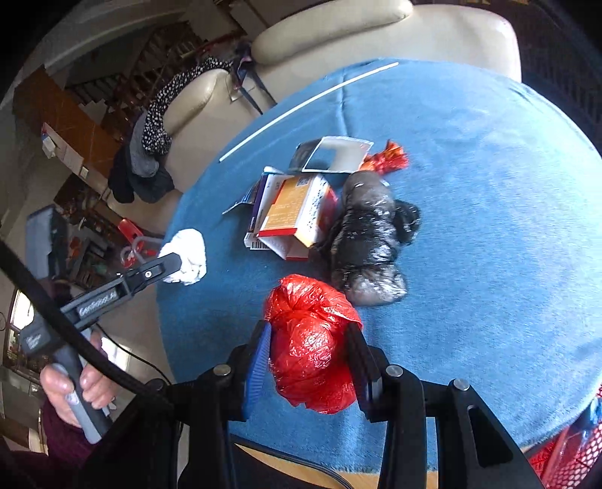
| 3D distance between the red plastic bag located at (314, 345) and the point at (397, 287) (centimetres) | 9 |
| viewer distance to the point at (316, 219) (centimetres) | 22 |
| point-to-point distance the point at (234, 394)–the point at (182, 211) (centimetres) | 52 |
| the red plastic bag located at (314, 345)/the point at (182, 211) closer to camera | red plastic bag located at (314, 345) |
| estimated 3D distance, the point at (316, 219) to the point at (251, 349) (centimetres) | 15 |
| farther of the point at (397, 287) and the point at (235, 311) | point at (235, 311) |
